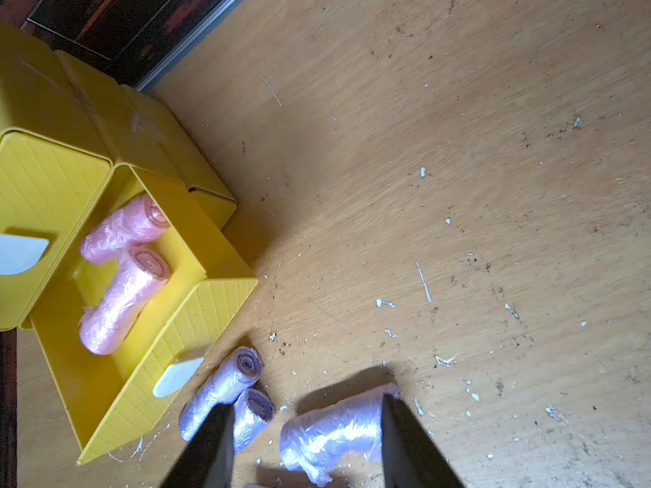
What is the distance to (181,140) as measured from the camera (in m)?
0.409

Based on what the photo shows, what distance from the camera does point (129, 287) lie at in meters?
0.304

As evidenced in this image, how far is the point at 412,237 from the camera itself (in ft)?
1.018

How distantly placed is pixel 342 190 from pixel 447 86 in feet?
0.404

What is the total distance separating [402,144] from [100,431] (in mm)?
325

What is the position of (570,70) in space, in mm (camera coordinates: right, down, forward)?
(180, -120, 269)

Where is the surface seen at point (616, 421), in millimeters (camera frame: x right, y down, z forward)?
(180, 102, 244)

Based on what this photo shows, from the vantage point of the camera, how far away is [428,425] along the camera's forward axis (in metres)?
0.292

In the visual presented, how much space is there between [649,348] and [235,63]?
0.457 meters

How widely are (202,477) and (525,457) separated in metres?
0.262

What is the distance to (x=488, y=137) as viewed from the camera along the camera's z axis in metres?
0.290

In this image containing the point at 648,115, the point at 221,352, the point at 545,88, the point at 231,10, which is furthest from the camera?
the point at 231,10

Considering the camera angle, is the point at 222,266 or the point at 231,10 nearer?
the point at 222,266

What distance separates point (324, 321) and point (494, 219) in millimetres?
166

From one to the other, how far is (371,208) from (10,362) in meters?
0.748

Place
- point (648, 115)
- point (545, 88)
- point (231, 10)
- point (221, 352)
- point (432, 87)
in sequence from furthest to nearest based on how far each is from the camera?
1. point (231, 10)
2. point (221, 352)
3. point (432, 87)
4. point (545, 88)
5. point (648, 115)

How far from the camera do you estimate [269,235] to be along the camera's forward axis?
0.379m

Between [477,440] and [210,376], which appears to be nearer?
[477,440]

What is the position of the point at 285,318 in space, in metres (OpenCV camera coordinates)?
(-0.041, 0.069, 0.359)

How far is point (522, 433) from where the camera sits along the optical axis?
0.867ft

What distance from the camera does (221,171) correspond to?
42.0cm

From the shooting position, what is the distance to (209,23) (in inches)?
18.22

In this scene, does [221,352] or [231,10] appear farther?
[231,10]
